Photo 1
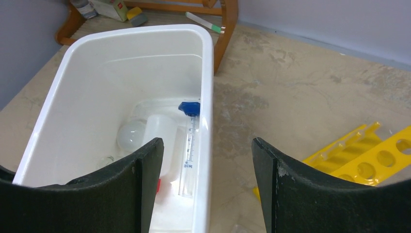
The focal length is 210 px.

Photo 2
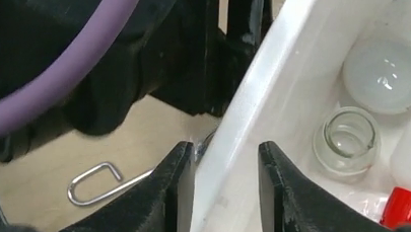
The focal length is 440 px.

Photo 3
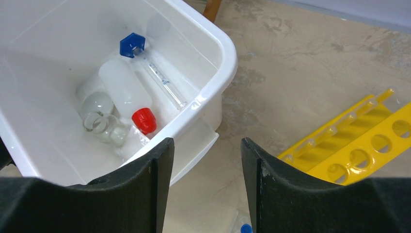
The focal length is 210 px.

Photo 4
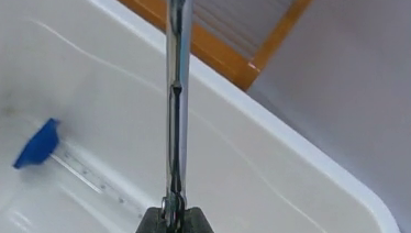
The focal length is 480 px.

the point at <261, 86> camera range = 22 in
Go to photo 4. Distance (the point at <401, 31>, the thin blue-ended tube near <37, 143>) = 12 in
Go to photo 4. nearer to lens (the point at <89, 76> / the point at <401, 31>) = the point at <89, 76>
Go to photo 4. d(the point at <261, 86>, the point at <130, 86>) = 10 in
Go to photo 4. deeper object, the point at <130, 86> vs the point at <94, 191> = the point at <94, 191>
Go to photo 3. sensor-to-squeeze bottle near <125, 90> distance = 14 in
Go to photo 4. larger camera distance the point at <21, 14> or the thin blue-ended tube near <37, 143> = the thin blue-ended tube near <37, 143>
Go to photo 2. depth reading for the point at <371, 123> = 12 in
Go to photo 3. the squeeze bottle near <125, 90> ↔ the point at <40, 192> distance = 14 in
